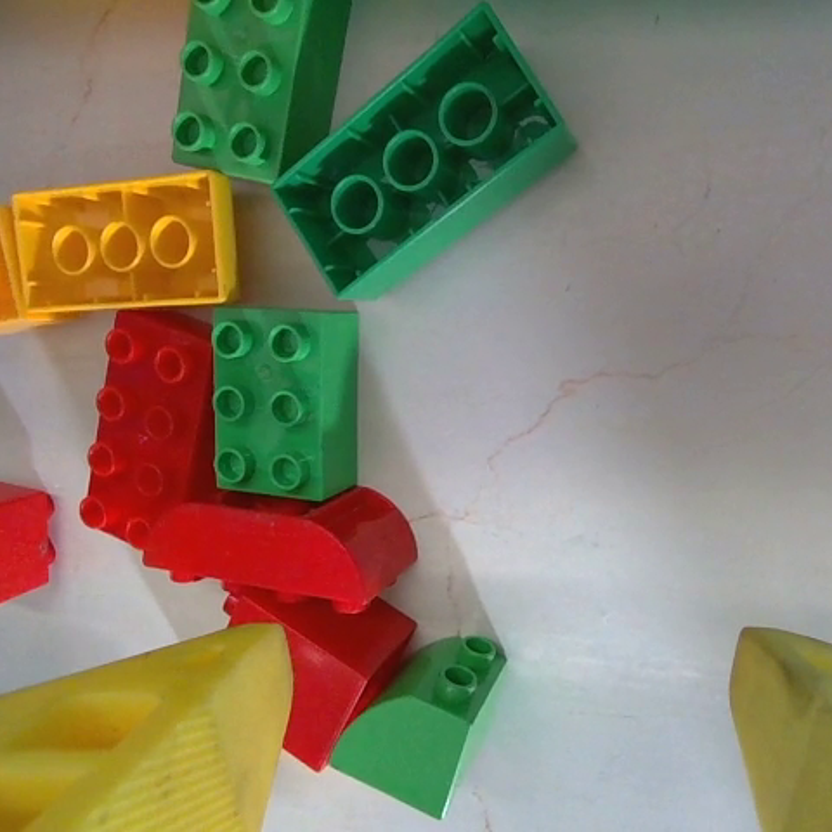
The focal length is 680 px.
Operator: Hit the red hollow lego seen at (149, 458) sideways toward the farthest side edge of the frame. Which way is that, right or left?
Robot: right
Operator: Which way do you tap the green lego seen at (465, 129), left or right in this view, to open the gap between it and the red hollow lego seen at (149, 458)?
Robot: right
